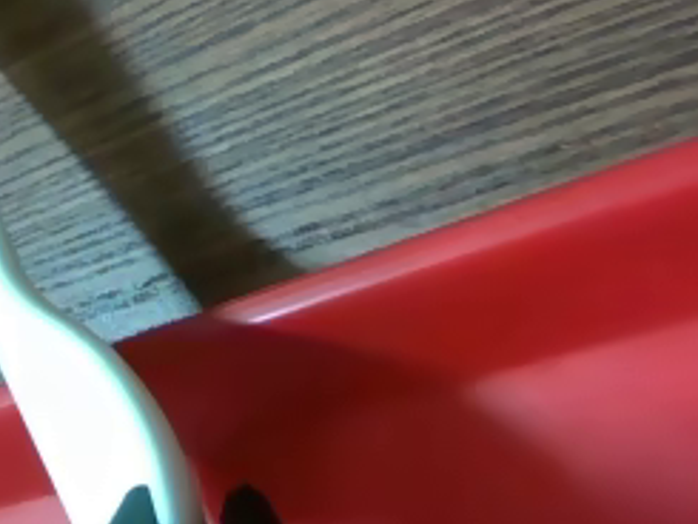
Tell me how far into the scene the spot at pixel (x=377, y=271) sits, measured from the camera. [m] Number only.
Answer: 0.100
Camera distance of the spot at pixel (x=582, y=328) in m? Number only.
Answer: 0.101
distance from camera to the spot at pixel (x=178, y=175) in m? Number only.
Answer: 0.130
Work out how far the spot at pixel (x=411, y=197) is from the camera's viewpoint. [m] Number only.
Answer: 0.115
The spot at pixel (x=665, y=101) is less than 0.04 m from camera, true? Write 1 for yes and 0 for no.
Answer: 0
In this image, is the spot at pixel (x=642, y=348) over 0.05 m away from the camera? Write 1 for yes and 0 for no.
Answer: 1
